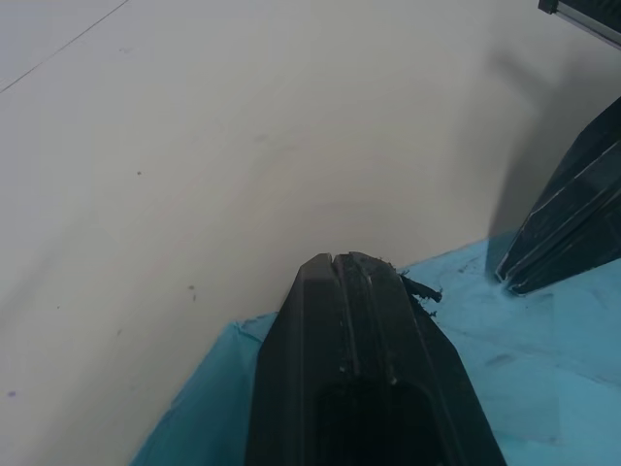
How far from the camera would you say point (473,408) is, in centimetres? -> About 5.8 cm.
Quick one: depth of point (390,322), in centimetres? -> About 6.4 cm.
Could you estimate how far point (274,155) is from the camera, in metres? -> About 0.122 m.
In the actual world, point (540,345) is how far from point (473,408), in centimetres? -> About 4.2 cm.
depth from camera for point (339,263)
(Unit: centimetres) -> About 8.0 cm.
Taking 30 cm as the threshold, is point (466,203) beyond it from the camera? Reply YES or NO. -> NO.
